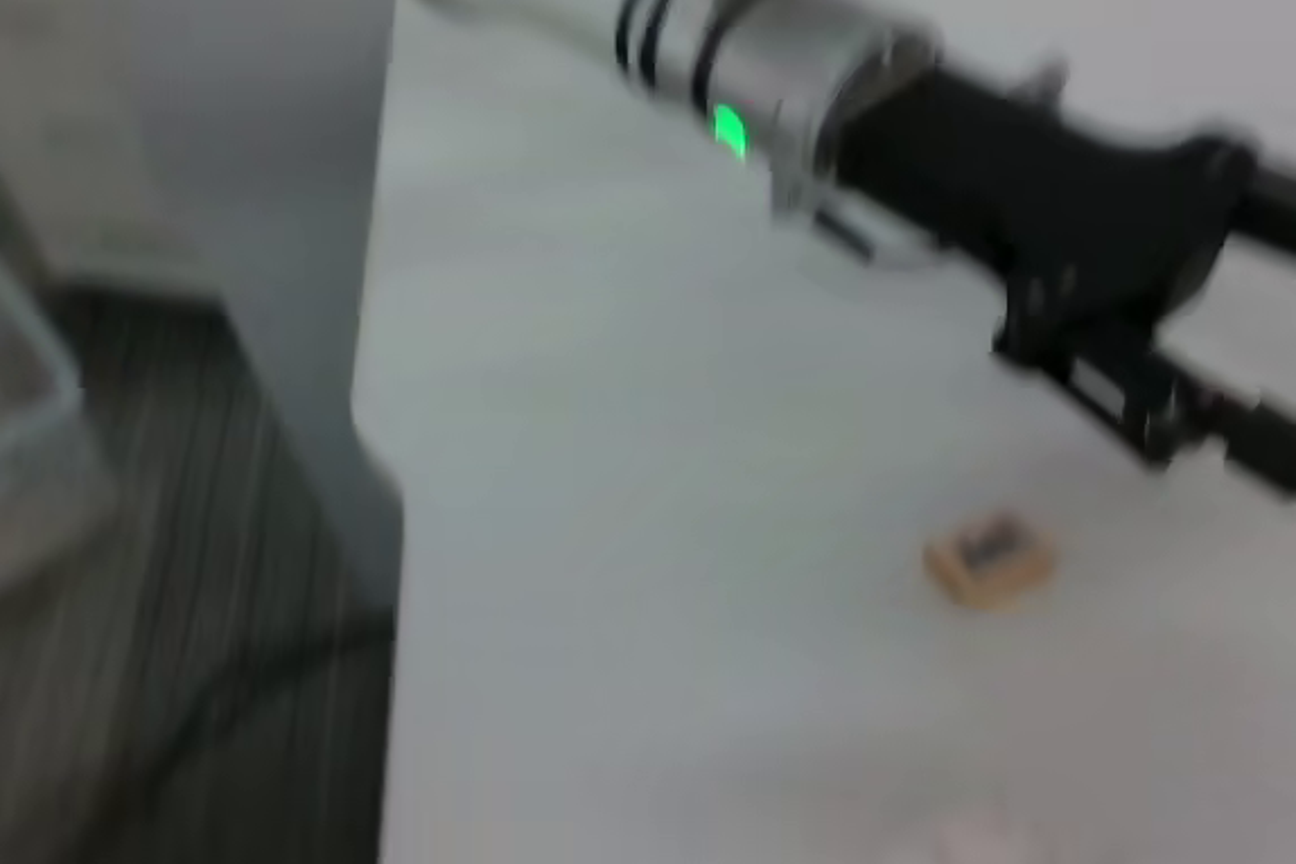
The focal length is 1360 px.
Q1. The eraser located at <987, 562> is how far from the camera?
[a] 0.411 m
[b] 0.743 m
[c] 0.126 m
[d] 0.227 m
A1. a

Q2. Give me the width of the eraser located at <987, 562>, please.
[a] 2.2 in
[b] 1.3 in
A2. b

